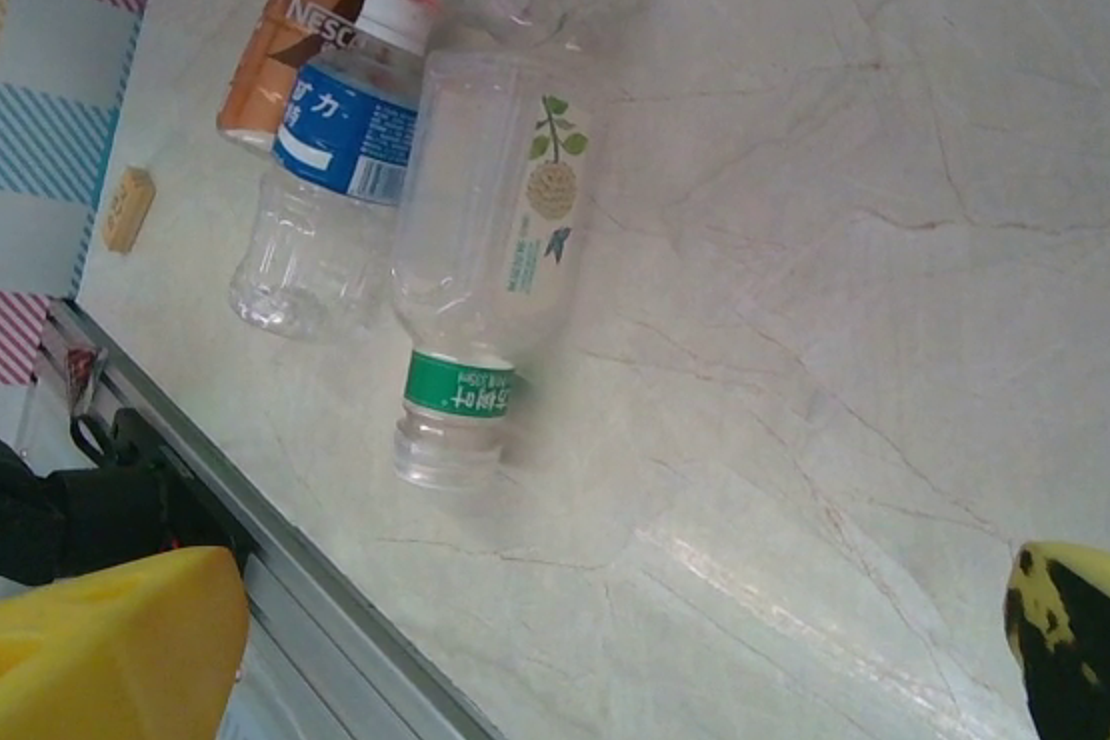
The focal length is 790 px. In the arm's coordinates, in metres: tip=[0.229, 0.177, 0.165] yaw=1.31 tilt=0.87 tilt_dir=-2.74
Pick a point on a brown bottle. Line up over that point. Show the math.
Brown bottle: pixel (311, 9)
Going straight down, the gripper lands at: (957, 499)
Error right in the picture ≈ -0.257 m
Error up in the picture ≈ 0.218 m
Picture right, in the arm's axes = (cos(yaw), sin(yaw)) = (cos(1.31), sin(1.31)) = (0.258, 0.966)
Picture up, in the arm's axes = (-sin(yaw), cos(yaw)) = (-0.966, 0.258)
Move = error right × picture right + error up × picture up = -0.257 × (0.258, 0.966) + 0.218 × (-0.966, 0.258) = (-0.277, -0.192) m
Goal = tip + move = (0.229, 0.177) + (-0.277, -0.192) = (-0.048, -0.015) m
Distance to move = √((-0.277)² + (-0.192)²) = 0.337 m
Lined up before the move (within 0.02 m)? 0.337 ≥ 0.02, so no
